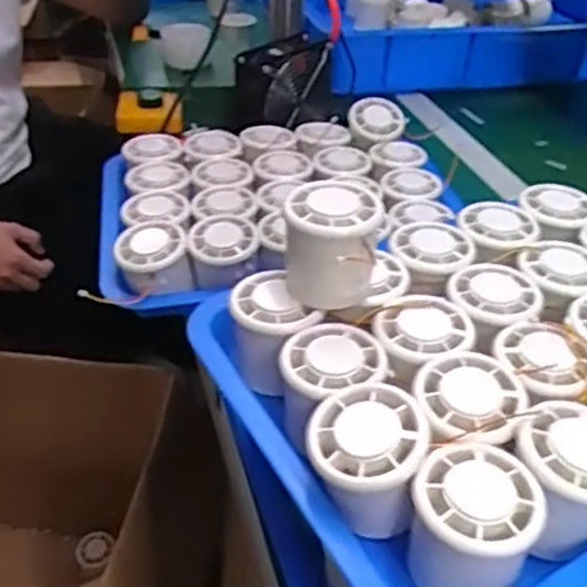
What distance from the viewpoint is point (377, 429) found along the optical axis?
34.6cm

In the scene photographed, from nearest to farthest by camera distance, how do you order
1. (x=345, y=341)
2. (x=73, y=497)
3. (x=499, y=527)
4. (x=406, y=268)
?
(x=499, y=527), (x=345, y=341), (x=406, y=268), (x=73, y=497)

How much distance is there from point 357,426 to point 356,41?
0.700 meters

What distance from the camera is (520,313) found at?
0.425m

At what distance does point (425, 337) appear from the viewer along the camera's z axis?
0.407m

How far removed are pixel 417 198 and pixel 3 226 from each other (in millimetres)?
618

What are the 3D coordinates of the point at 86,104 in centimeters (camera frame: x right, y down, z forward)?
(-49.3, -45.2, 172.9)

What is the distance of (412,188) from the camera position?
0.670 m

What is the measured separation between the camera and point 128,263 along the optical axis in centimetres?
56.8

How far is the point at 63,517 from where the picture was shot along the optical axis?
119.6 cm

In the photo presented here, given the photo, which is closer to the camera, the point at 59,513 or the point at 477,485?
the point at 477,485

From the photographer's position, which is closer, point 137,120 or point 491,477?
point 491,477

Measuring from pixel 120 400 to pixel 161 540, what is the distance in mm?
216

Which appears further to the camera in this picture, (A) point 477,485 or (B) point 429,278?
(B) point 429,278

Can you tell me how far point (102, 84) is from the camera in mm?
1848

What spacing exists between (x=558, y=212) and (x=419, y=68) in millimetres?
549

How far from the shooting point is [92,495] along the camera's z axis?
113.5cm

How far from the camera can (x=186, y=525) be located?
1079 mm

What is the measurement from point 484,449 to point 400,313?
0.104 meters

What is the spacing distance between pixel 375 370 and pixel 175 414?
849 mm

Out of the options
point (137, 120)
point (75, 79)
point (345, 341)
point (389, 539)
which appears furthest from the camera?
point (75, 79)

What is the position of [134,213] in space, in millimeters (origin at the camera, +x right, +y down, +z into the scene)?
(-132, -67, 611)

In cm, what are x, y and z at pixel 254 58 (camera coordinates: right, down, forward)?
(-4.3, -26.1, 79.4)
